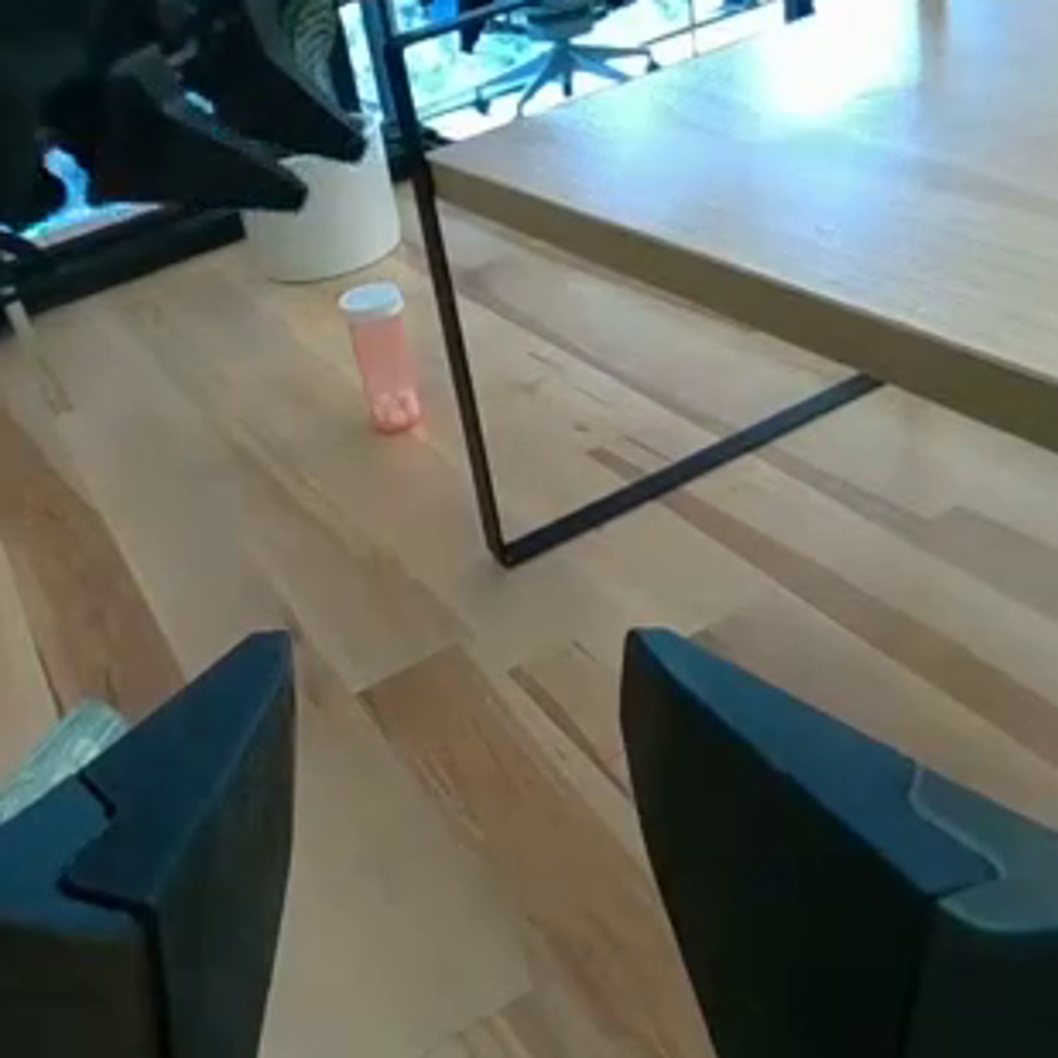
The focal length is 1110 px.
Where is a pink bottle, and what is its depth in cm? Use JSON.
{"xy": [368, 299], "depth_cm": 48.1}
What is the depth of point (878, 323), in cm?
18.5
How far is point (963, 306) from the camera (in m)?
0.181
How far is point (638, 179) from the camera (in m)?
0.265
